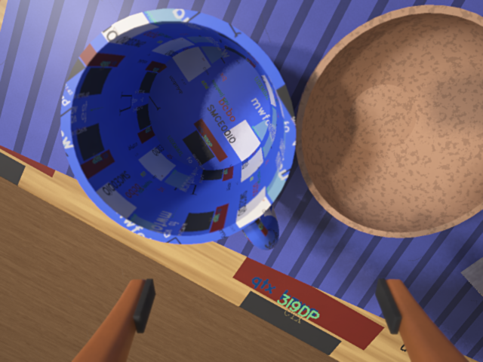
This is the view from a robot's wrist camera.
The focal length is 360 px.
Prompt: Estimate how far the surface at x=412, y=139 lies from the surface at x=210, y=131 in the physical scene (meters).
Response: roughly 0.129m

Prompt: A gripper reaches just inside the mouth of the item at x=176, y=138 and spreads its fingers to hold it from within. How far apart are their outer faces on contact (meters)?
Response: roughly 0.085m

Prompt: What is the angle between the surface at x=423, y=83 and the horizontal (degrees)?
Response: roughly 34 degrees

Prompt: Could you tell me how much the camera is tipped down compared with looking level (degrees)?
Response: roughly 72 degrees

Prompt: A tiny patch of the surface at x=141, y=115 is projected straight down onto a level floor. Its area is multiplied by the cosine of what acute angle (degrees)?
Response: roughly 85 degrees

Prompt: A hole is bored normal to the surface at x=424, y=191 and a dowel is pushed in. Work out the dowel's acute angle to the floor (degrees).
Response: roughly 36 degrees

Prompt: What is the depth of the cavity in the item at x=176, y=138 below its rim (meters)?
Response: roughly 0.089m

